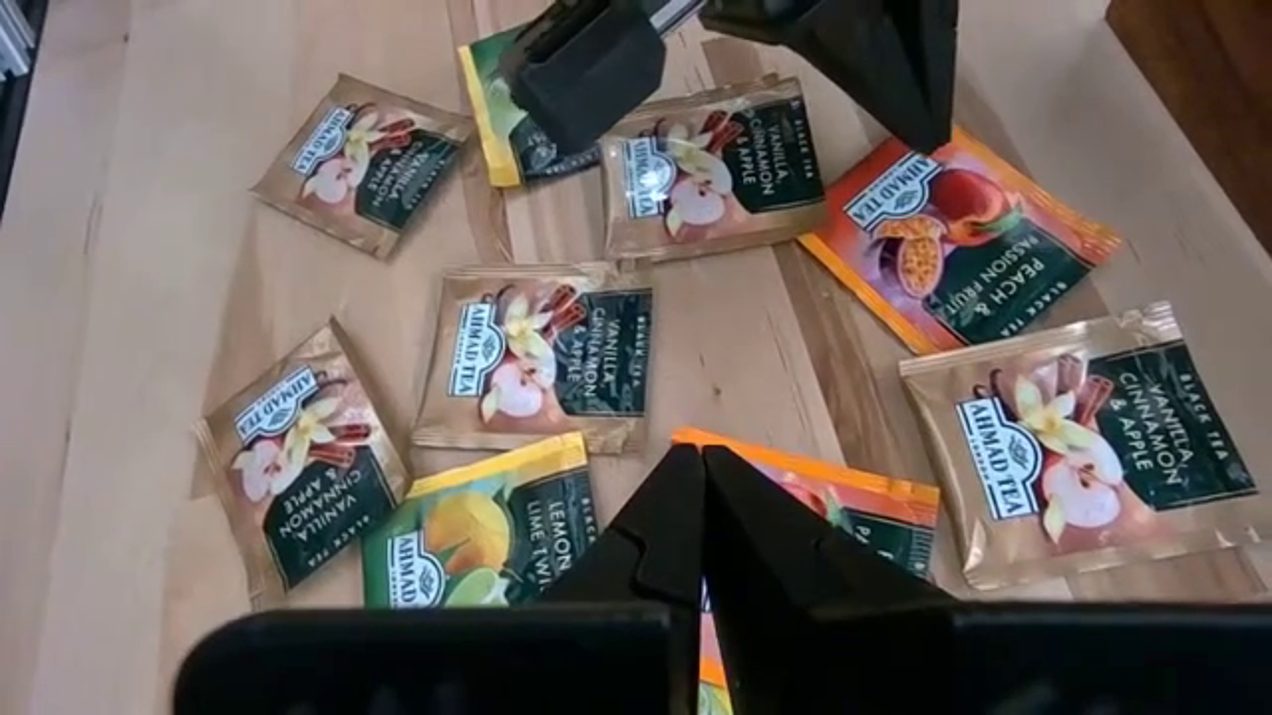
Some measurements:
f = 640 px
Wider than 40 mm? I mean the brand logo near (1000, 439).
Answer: No
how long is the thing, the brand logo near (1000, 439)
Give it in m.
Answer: Roughly 0.033 m at its longest.
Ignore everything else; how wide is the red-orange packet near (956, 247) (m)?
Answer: Around 0.075 m, I'd say.
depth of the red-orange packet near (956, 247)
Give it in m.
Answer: 0.202 m, roughly.
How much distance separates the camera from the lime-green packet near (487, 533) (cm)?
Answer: The camera is 19.0 cm from the lime-green packet near (487, 533).
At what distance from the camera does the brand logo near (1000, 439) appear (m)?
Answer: I'd estimate 0.179 m.
